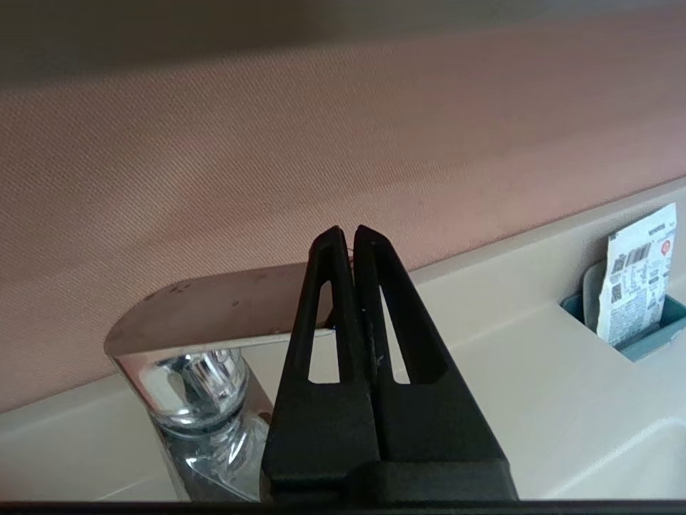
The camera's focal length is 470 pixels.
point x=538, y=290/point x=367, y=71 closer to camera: point x=367, y=71
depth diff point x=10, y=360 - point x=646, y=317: -19 centimeters
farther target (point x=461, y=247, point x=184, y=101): point x=461, y=247
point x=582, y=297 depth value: 40 centimeters
